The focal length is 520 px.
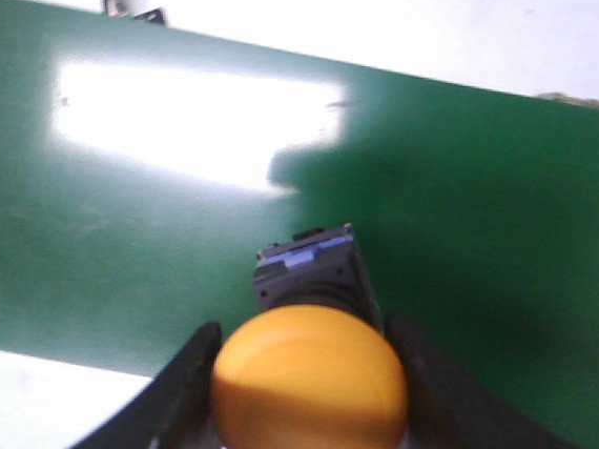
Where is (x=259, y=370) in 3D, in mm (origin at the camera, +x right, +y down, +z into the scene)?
(-7, 25, 90)

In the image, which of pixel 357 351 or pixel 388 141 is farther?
pixel 388 141

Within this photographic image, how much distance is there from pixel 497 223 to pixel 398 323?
13.1cm

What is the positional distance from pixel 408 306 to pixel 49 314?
0.517 feet

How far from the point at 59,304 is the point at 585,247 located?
0.228 meters

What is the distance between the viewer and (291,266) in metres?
0.124

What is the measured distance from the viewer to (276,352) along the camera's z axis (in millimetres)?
90

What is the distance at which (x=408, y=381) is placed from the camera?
0.092m

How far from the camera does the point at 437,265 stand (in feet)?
0.733

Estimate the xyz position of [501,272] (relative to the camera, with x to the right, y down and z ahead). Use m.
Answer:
(0.087, 0.021, 0.223)

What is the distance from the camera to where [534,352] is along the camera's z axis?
0.226 m

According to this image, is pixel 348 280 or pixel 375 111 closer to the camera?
pixel 348 280

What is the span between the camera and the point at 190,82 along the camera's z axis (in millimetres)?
218

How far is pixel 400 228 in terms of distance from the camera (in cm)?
22.2

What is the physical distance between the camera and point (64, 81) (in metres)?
0.220

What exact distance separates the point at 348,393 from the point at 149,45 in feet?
0.588

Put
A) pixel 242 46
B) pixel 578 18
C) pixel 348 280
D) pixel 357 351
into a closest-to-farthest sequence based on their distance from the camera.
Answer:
pixel 357 351 → pixel 348 280 → pixel 242 46 → pixel 578 18

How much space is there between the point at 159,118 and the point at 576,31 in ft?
0.736

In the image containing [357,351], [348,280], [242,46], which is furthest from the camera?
[242,46]

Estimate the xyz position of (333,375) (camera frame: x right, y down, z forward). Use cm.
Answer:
(0.6, 2.6, 8.9)

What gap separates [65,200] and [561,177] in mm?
211

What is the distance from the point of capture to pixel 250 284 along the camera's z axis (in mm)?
227
